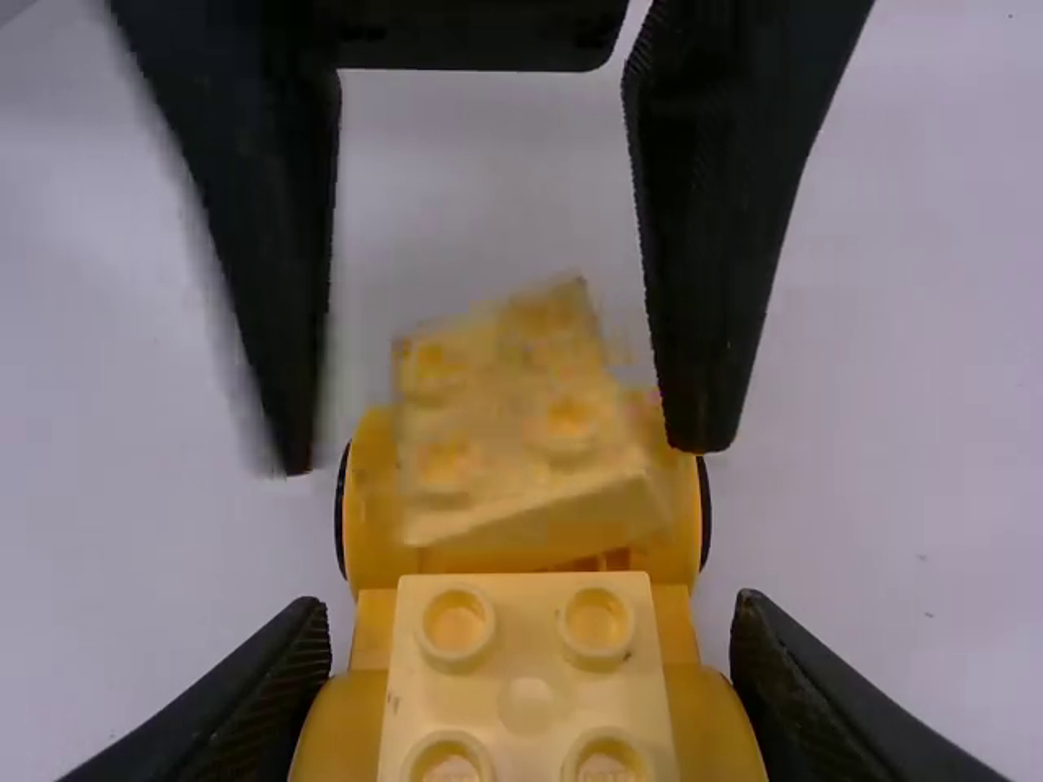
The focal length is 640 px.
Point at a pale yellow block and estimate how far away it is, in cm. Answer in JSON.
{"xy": [519, 668], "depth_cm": 7.0}
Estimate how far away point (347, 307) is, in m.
0.170
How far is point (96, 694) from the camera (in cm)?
10.8
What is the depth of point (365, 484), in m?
0.095
